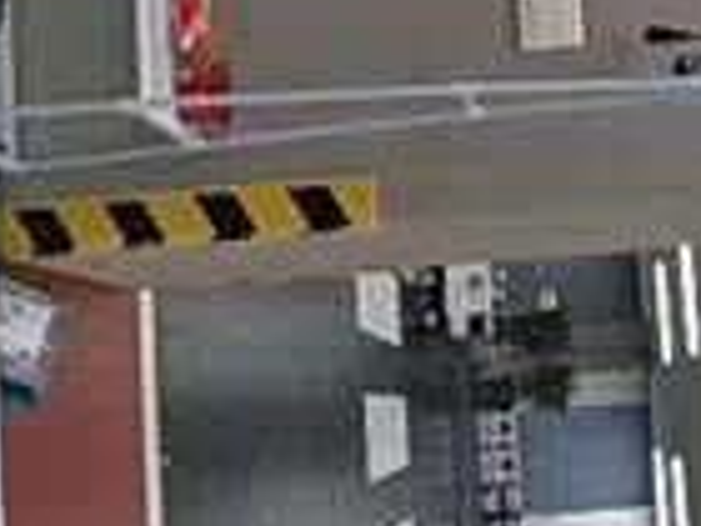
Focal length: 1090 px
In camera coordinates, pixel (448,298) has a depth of 986.7 centimetres.
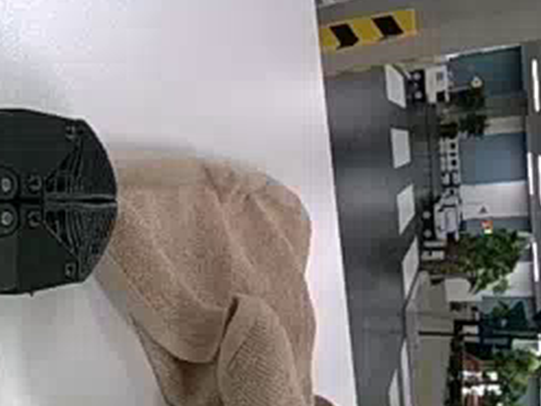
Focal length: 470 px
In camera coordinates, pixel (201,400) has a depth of 26.1 centimetres.
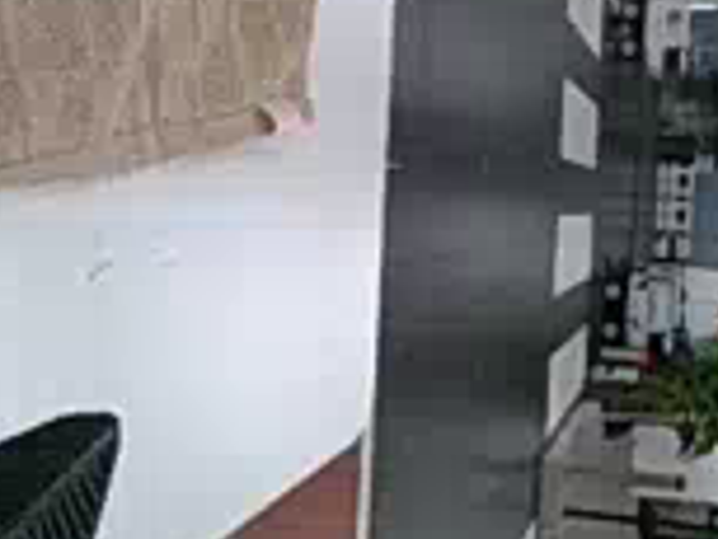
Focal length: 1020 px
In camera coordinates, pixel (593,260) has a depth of 849.9 centimetres.
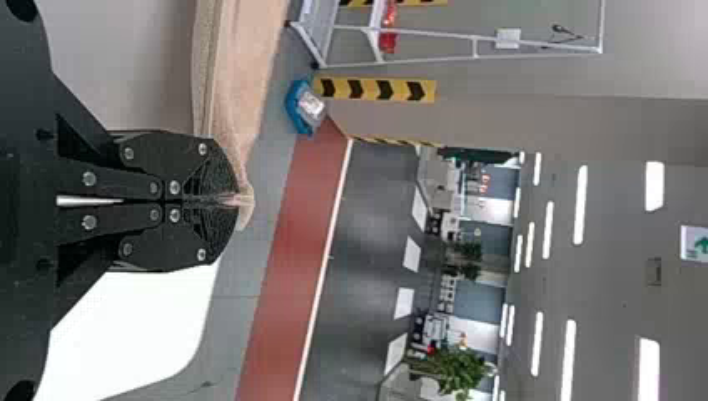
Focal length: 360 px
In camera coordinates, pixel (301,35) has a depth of 216.4 centimetres.
